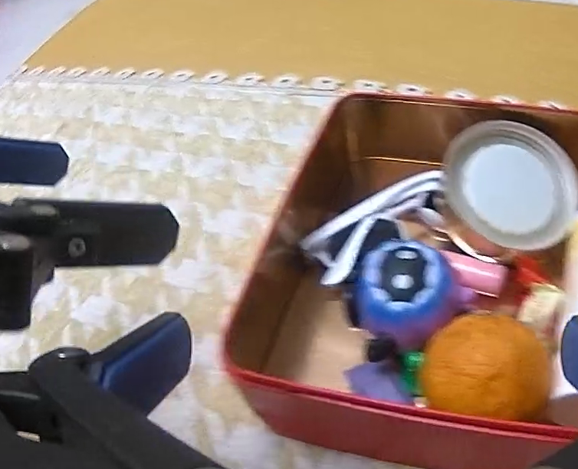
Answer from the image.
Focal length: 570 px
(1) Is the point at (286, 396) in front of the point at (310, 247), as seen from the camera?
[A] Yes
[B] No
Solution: A
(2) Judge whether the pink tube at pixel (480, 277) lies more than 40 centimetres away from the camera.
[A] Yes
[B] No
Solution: B
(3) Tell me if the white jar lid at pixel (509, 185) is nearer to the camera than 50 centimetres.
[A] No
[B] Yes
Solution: B
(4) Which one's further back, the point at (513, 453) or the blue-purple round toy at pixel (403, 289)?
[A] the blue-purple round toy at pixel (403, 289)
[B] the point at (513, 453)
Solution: A
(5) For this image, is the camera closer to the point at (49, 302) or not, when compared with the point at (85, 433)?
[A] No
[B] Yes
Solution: A
